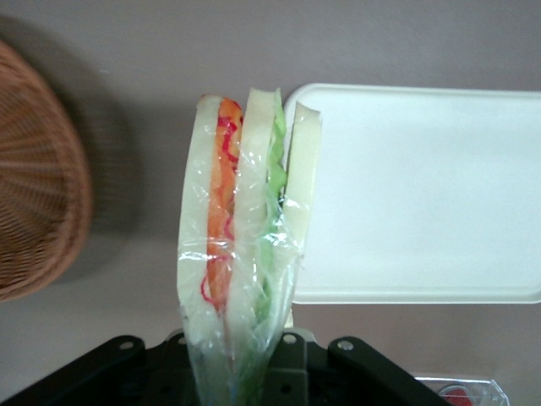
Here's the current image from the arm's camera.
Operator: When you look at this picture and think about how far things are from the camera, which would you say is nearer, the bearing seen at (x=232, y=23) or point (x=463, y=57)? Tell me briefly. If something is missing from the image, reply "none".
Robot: none
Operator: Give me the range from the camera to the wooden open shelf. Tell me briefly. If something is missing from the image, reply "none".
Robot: none
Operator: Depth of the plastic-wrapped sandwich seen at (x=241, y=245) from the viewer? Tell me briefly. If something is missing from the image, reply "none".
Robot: In this image, the depth of the plastic-wrapped sandwich seen at (x=241, y=245) is roughly 10.8 centimetres.
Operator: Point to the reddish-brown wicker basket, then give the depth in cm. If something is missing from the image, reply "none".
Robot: (x=34, y=194), 34.9 centimetres
